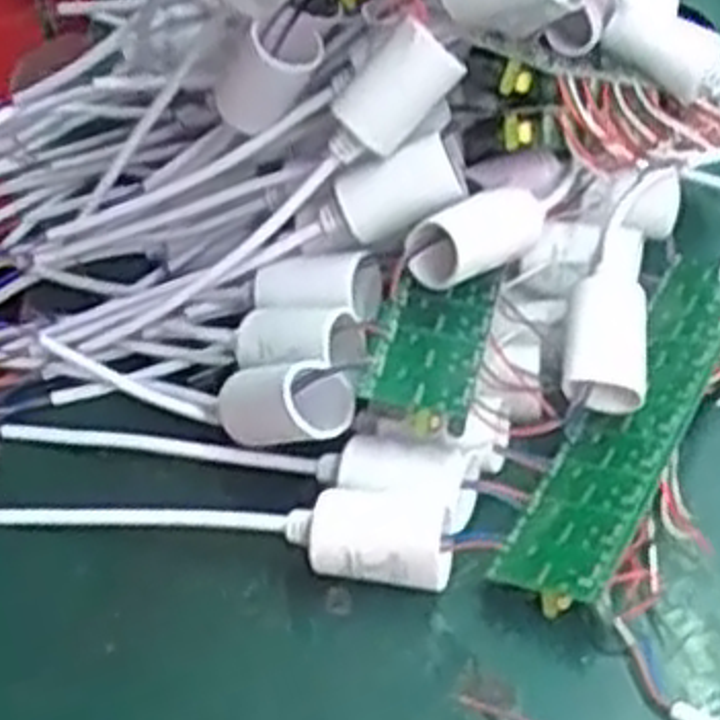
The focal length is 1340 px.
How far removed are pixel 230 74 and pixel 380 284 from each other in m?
0.102

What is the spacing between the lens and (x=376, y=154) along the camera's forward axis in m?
0.488

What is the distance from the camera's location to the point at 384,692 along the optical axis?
1.348 feet

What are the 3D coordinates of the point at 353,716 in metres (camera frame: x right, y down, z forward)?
(-0.002, 0.108, 0.405)

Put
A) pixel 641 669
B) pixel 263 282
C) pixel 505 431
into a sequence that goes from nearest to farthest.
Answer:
pixel 641 669, pixel 505 431, pixel 263 282

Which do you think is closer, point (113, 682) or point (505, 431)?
point (113, 682)

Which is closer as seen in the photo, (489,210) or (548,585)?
(548,585)

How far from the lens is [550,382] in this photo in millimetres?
485

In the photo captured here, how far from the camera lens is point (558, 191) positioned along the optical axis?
20.32 inches

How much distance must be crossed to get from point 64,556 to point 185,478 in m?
0.051

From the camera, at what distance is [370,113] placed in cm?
47.8

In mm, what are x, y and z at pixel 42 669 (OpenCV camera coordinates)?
(-101, 99, 426)

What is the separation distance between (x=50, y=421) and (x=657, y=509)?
241 mm

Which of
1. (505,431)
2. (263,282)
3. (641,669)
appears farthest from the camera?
(263,282)

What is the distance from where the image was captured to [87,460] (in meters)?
0.515

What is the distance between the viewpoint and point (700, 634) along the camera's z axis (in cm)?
42.0

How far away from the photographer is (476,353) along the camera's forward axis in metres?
0.463

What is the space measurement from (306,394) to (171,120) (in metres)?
0.201

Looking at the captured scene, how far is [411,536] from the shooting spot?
1.415ft

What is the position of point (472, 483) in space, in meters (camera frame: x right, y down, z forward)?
(0.038, 0.042, 0.456)

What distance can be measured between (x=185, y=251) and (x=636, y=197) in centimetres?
19.5

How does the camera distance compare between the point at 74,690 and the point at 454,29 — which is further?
the point at 454,29

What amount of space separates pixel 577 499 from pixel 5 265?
320 millimetres
